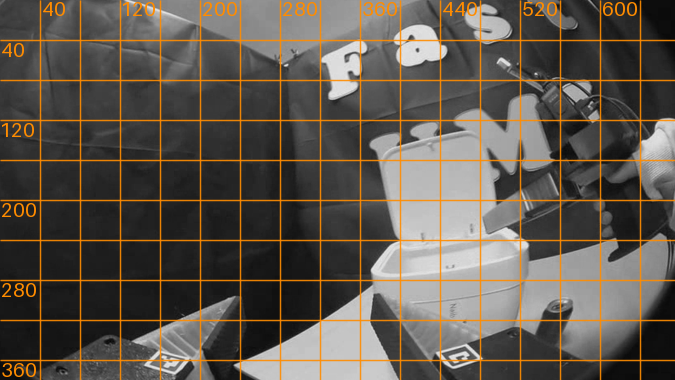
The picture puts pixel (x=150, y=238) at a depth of 548 mm.
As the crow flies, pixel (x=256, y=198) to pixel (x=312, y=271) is 575 mm.
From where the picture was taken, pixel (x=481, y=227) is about 414 mm away.
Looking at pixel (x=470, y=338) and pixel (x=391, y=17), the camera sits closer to pixel (x=470, y=338).
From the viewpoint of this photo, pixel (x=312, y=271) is 1287 mm away.
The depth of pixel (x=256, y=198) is 973 mm.
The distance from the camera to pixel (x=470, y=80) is 815 mm.
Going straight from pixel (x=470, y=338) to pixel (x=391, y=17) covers 1302 mm.
